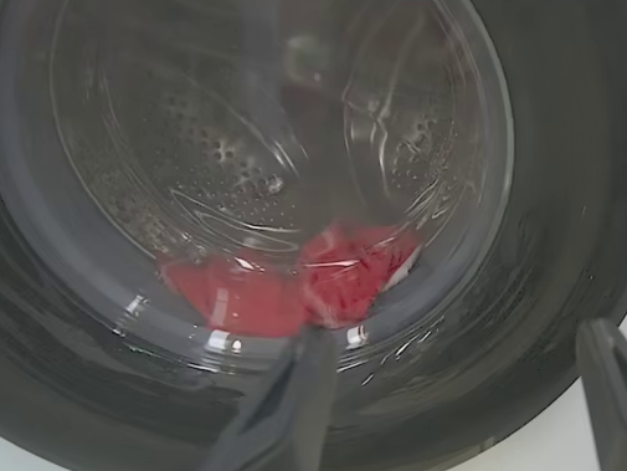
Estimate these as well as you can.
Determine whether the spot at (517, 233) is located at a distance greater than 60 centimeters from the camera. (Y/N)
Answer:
N
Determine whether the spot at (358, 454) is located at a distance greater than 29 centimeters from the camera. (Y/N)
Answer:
Y
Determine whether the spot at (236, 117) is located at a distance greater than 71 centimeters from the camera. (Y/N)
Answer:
N
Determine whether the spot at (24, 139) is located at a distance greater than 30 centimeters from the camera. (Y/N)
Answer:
Y
